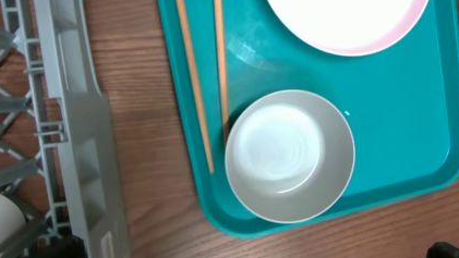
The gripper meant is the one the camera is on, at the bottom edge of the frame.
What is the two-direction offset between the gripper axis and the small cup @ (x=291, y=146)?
To center the small cup @ (x=291, y=146) on the tool axis, the gripper moves 35 millimetres right and 99 millimetres down.
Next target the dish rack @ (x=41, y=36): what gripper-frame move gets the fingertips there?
Measured from the fingertips in the gripper frame, the dish rack @ (x=41, y=36) lies 135 millimetres left, 29 millimetres up and 153 millimetres forward.
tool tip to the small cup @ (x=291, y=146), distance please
The Euclidean distance from the gripper fingertips to the small cup @ (x=291, y=146) is 267 millimetres.
